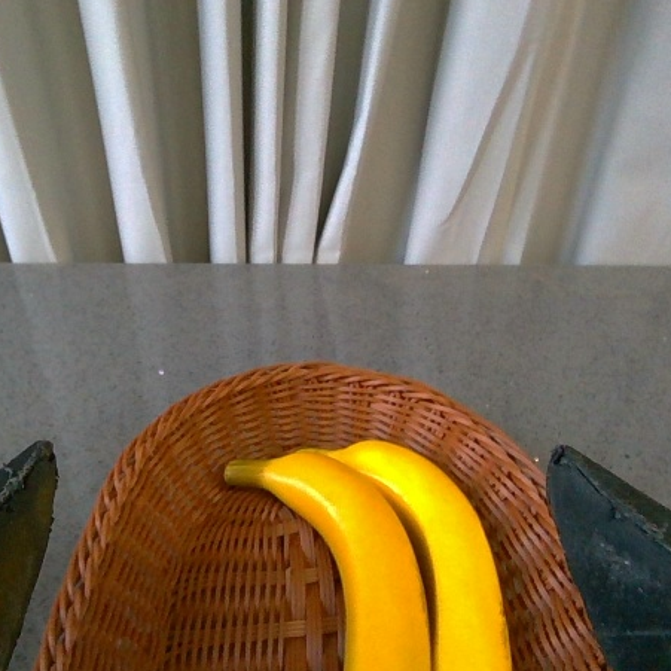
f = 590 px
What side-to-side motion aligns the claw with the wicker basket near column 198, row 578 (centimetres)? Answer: 3.8 cm left
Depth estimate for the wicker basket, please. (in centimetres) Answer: ~32.4 cm
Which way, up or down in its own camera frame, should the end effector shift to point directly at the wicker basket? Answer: down
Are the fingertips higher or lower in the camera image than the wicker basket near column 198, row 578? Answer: higher
